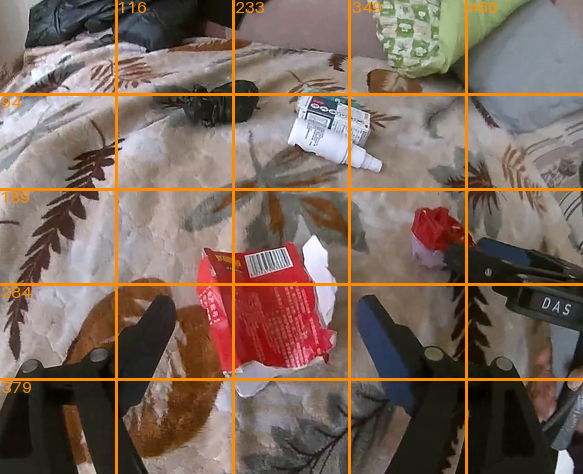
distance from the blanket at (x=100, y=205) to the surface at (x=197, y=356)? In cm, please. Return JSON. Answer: {"estimate_cm": 14.9}
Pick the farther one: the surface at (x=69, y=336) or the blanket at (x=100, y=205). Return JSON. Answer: {"estimate": "blanket at (x=100, y=205)"}
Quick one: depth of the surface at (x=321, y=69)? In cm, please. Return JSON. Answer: {"estimate_cm": 39.8}
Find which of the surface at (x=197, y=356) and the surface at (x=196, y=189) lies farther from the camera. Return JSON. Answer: {"estimate": "surface at (x=196, y=189)"}
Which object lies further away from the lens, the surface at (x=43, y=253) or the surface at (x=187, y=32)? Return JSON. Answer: {"estimate": "surface at (x=187, y=32)"}
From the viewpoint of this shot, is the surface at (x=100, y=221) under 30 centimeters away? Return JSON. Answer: {"estimate": true}
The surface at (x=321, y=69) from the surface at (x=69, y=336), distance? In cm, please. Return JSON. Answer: {"estimate_cm": 49.1}
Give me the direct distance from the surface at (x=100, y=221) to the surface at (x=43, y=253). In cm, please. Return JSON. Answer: {"estimate_cm": 6.2}
